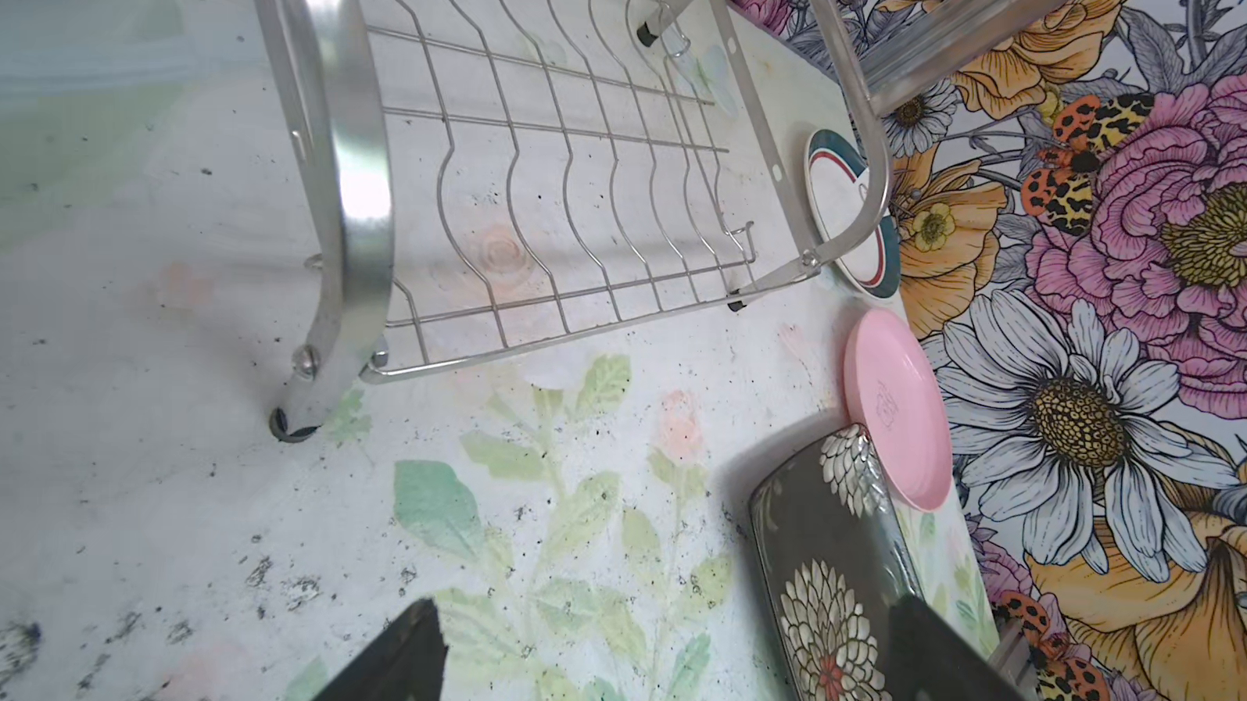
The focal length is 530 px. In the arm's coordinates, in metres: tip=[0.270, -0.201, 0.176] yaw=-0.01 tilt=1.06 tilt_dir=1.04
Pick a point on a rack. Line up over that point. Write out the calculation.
Rack: at (546, 164)
Going straight down, the gripper lands at: (388, 594)
Gap right in the image ≈ 0.051 m
Gap up in the image ≈ 0.231 m
Image right, in the arm's axes = (cos(yaw), sin(yaw)) = (cos(-0.01), sin(-0.01)) = (1.000, -0.010)
Image up, in the arm's axes = (-sin(yaw), cos(yaw)) = (0.010, 1.000)
Move = gap right × image right + gap up × image up = 0.051 × (1.000, -0.010) + 0.231 × (0.010, 1.000) = (0.053, 0.230) m
Target = tip + move = (0.270, -0.201) + (0.053, 0.230) = (0.323, 0.029) m
Length of the move = √(0.053² + 0.230²) = 0.236 m
Lined up before the move (within 0.02 m)? 0.236 ≥ 0.02, so no
